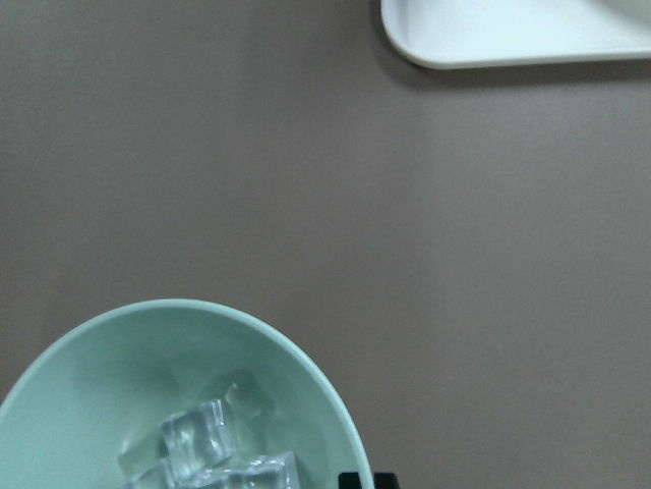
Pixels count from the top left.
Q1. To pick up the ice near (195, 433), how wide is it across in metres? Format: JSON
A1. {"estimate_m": 0.026}

